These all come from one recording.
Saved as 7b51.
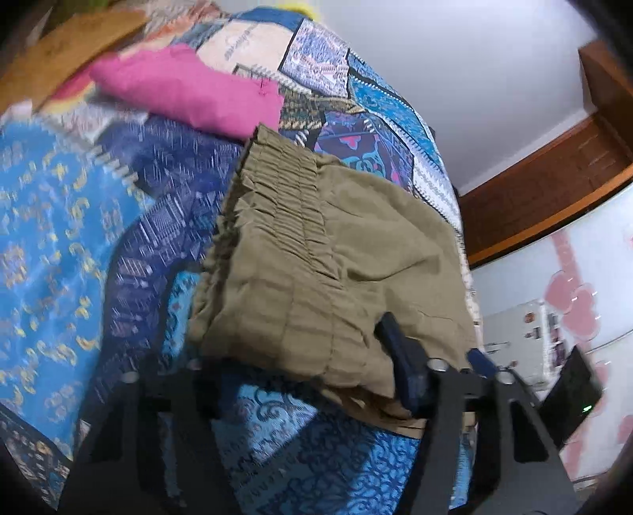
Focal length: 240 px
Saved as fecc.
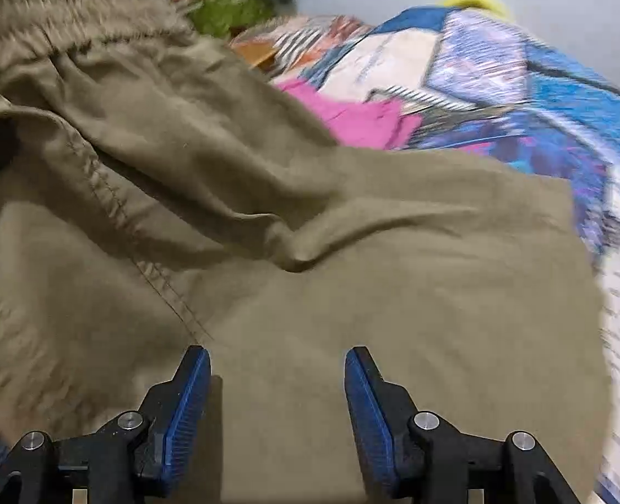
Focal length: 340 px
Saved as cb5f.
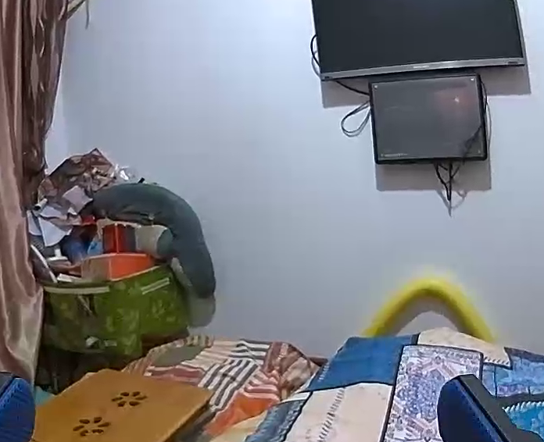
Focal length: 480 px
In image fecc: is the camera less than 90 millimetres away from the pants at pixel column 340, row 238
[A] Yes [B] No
B
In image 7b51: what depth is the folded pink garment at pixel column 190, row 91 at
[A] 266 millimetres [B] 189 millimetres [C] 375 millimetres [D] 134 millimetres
B
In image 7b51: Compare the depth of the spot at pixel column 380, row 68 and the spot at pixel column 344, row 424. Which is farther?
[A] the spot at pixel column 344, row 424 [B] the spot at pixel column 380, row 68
B
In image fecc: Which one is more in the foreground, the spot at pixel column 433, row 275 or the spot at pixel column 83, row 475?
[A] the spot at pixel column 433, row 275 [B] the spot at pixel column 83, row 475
B
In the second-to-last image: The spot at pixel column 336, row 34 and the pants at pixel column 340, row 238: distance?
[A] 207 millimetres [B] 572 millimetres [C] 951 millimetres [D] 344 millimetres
C
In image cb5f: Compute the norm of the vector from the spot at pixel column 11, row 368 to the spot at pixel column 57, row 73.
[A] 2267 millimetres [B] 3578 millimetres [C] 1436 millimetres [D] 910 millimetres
C
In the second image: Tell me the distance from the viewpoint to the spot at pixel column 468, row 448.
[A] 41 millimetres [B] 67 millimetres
B
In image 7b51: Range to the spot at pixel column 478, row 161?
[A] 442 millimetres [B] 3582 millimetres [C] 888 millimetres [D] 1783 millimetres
D
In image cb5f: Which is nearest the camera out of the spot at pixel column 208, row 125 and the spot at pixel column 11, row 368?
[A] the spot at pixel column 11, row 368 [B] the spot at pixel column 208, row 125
A
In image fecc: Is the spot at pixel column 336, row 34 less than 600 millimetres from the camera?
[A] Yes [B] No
B
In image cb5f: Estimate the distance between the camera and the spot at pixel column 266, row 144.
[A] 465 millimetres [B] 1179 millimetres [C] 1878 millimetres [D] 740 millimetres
C
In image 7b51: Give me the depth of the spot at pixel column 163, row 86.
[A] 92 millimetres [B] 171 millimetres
B
